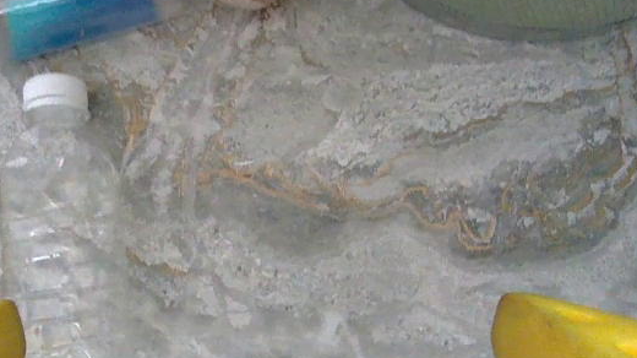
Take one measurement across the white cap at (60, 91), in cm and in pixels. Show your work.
Actual span ≈ 3.1 cm
Endpoints: (22, 92), (86, 91)
Span in the image = √((86 - 22)² + (92 - 91)²) = 64 px
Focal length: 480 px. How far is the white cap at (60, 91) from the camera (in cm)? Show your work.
Distance from the camera = focal length × actual span / span in the image = 480 × 3.1 / 64 = 23.2 cm
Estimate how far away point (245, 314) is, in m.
0.240
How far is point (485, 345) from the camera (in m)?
0.224
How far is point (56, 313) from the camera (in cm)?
22.3
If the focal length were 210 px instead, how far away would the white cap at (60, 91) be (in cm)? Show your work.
Distance from the camera = focal length × actual span / span in the image = 210 × 3.1 / 64 = 10.2 cm
